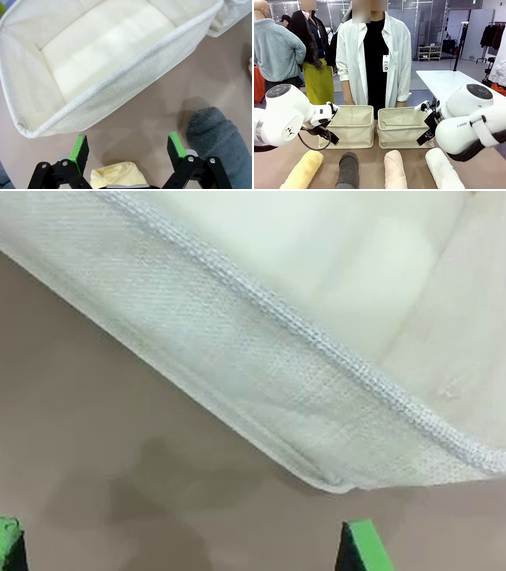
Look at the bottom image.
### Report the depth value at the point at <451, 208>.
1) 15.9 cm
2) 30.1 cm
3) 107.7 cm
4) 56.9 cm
2) 30.1 cm

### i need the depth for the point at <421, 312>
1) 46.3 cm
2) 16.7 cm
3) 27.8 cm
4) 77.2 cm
3) 27.8 cm

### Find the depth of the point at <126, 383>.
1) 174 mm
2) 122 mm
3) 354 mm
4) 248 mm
4) 248 mm

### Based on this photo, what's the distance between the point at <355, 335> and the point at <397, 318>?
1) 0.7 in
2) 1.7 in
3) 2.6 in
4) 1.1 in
4) 1.1 in

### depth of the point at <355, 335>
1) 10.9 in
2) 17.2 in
1) 10.9 in

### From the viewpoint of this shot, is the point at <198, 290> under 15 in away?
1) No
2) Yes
2) Yes

